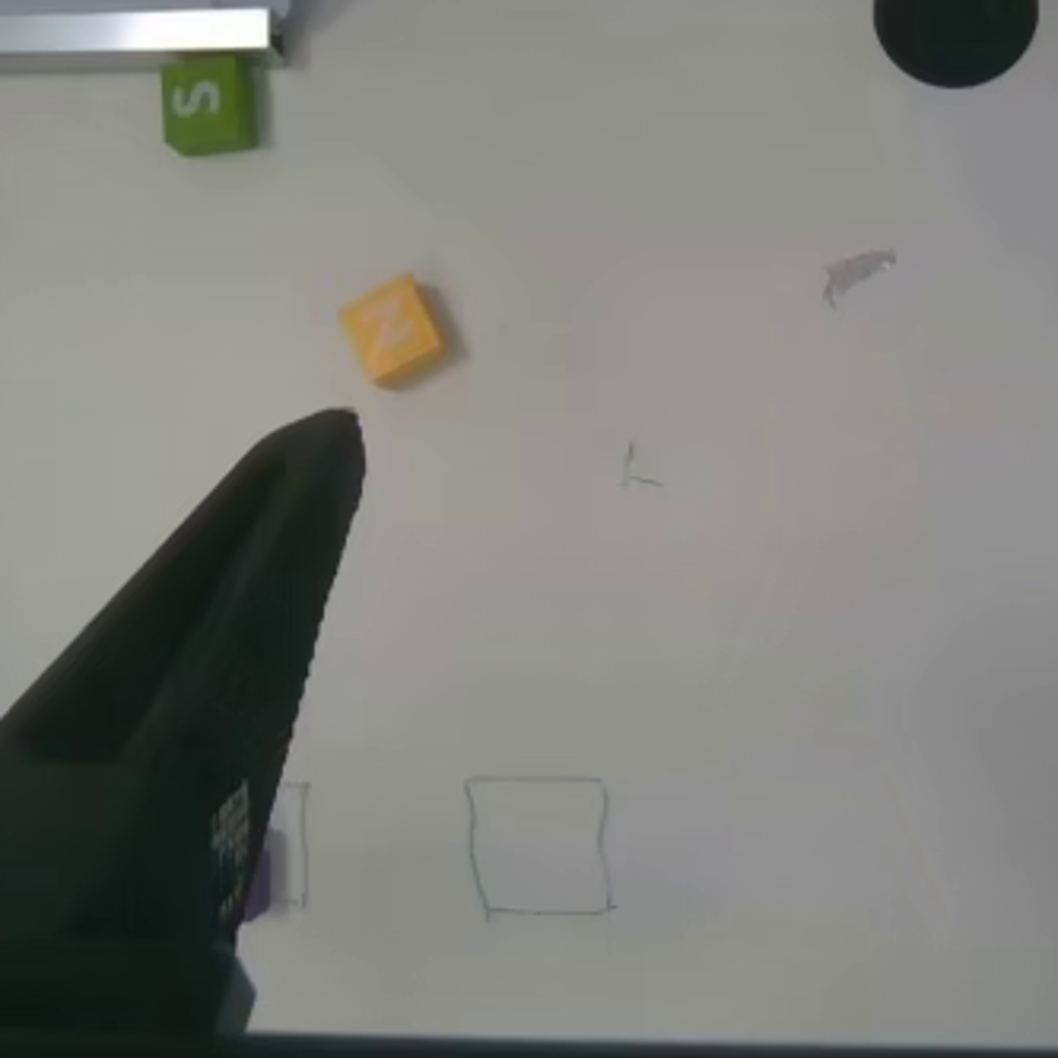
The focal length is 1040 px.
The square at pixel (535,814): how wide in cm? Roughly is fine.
5 centimetres
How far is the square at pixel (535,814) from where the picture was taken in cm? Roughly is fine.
37 centimetres
